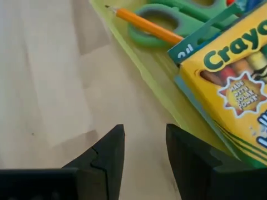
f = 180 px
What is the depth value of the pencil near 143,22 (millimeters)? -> Approximately 147 millimeters.
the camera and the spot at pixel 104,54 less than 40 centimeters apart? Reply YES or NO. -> YES.
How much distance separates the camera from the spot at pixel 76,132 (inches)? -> Approximately 5.8 inches.
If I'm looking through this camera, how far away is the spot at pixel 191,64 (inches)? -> Approximately 4.3 inches.
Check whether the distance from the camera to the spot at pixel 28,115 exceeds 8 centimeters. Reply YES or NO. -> YES.
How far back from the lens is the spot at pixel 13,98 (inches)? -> Approximately 6.6 inches.
